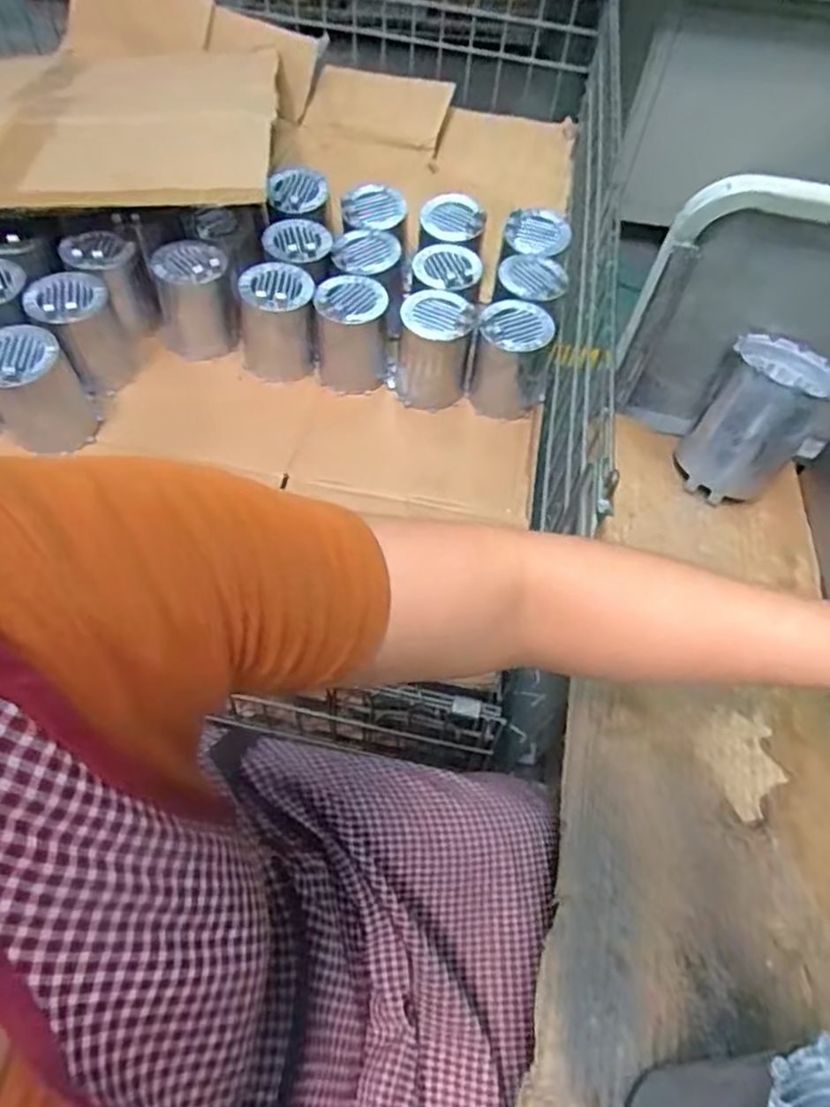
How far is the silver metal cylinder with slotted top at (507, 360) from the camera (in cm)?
83.3
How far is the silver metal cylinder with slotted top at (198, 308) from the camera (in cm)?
87.2
